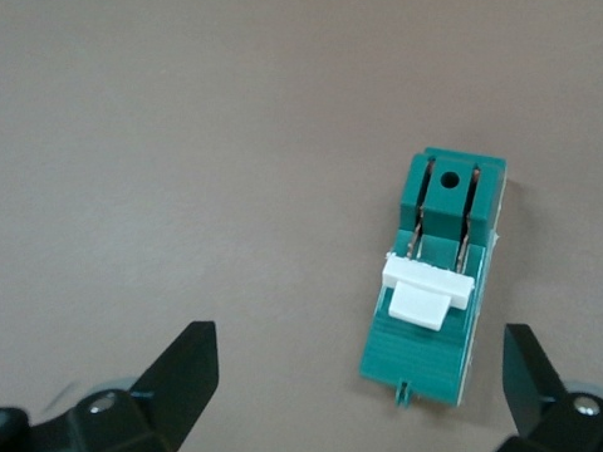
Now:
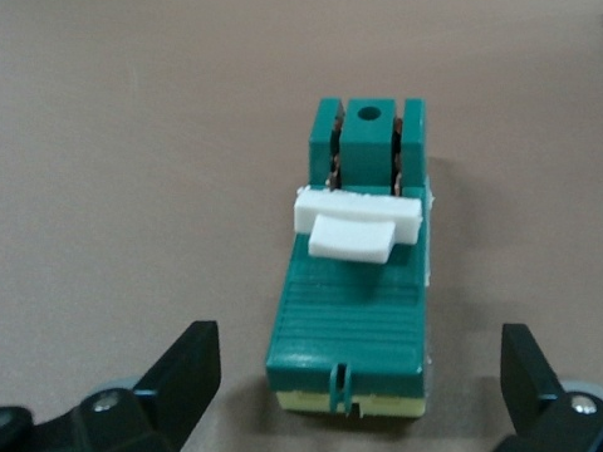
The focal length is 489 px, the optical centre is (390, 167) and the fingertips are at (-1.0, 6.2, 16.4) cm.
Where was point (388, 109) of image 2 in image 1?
[466, 178]
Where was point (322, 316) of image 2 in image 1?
[396, 344]
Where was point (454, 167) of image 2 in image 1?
[528, 194]
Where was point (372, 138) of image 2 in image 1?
[448, 209]
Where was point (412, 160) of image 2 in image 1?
[477, 231]
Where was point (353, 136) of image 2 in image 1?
[433, 204]
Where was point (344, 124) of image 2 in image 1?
[428, 192]
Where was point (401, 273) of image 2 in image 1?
[455, 322]
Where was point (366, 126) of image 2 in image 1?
[445, 194]
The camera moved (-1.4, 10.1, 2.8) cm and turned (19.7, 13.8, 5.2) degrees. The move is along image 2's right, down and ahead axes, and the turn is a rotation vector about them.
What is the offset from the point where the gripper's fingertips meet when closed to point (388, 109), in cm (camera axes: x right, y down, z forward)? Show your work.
In image 1: (466, 178)
Lens distortion: small
Corrected for the turn = (466, 178) rotated by (-19.7, -13.8, -5.2) degrees = (356, 352)
Disparity in y = 352 - 109 = 243 px
Pixels from centre = 352 - 167 = 185 px
Depth = (focal length × move down - pixels from centre × move ahead) / disparity = (489 × 10.1 - 185 × 2.8) / 243 = (4938.9 - 518) / 243 = 4420.9 / 243 = 18.2 cm
Right of the camera = (x - centre x) × depth / focal length = (388 - 390) × 18.2 / 489 = -0.1 cm
Down from the camera = (y - centre y) × depth / focal length = (109 - 167) × 18.2 / 489 = -2.2 cm
Offset = (right, down, depth) - fingertips = (-0.1, -2.2, 18.2) - (-1.0, 6.2, 16.4) = (0.9, -8.4, 1.8) cm
Would closing now pinch that exact spot? no
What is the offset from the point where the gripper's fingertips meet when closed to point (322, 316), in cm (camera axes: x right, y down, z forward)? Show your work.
In image 1: (396, 344)
Lens distortion: small
Corrected for the turn = (396, 344) rotated by (-19.7, -13.8, -5.2) degrees = (292, 585)
Disparity in y = 585 - 316 = 269 px
Pixels from centre = 585 - 167 = 418 px
Depth = (focal length × move down - pixels from centre × move ahead) / disparity = (489 × 10.1 - 418 × 2.8) / 269 = (4938.9 - 1170.4) / 269 = 3768.5 / 269 = 14.0 cm
Right of the camera = (x - centre x) × depth / focal length = (322 - 390) × 14.0 / 489 = -1.9 cm
Down from the camera = (y - centre y) × depth / focal length = (316 - 167) × 14.0 / 489 = 4.3 cm
Offset = (right, down, depth) - fingertips = (-1.9, 4.3, 14.0) - (-1.0, 6.2, 16.4) = (-0.9, -1.9, -2.4) cm
Would closing now pinch that exact spot? no
